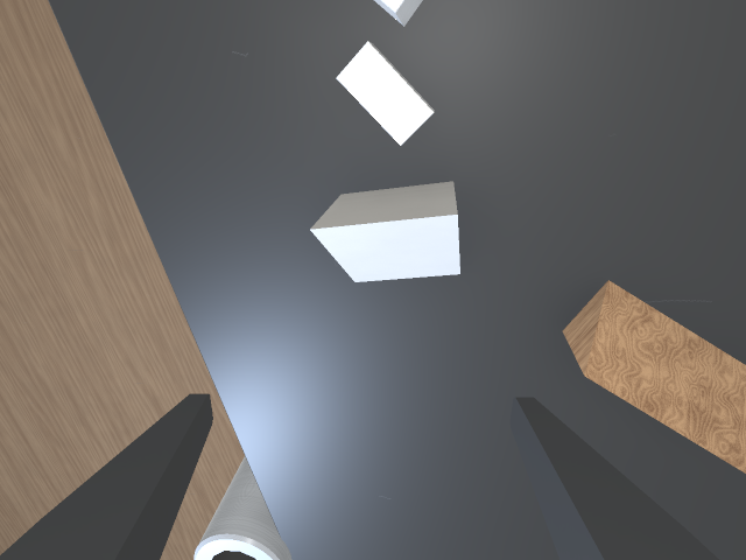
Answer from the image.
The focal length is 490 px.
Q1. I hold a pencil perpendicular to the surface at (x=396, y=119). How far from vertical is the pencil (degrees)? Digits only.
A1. 0

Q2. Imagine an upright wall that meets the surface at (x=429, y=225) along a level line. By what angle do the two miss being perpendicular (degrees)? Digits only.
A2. 53

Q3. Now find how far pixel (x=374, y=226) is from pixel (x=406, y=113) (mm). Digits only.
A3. 77

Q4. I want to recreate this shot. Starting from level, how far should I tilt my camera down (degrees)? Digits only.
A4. 67

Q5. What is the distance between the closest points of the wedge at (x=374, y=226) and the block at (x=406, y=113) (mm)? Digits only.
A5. 28

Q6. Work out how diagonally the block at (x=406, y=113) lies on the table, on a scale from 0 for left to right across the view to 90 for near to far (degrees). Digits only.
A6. 45

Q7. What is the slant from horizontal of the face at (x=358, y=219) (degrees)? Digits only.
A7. 89

